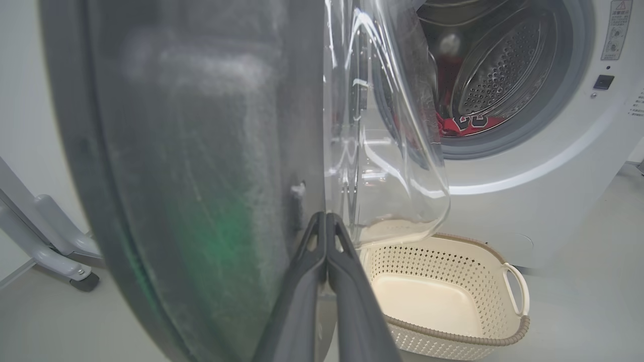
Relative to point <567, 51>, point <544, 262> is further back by 194 millimetres.
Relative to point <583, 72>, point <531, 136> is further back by 71 millimetres.
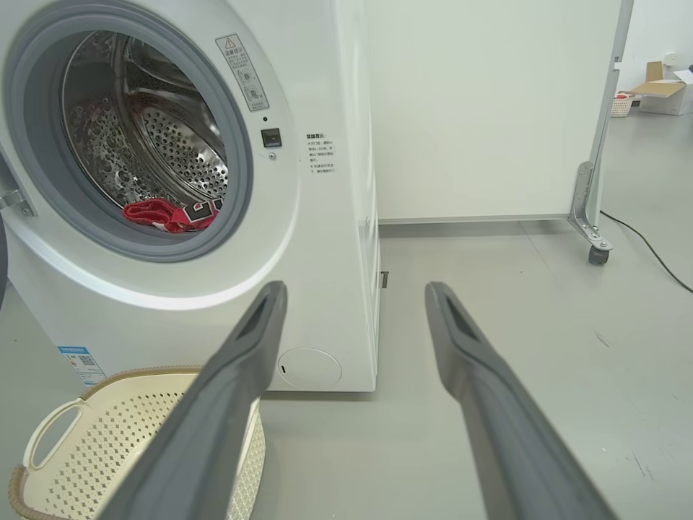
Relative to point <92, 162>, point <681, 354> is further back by 97 millimetres.
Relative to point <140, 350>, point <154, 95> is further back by 131 millimetres.
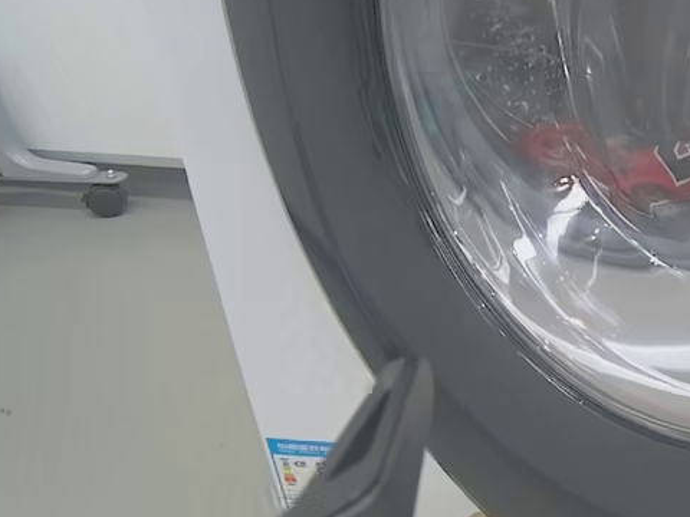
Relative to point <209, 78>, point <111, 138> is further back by 776 millimetres.
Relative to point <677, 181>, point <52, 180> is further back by 828 millimetres.
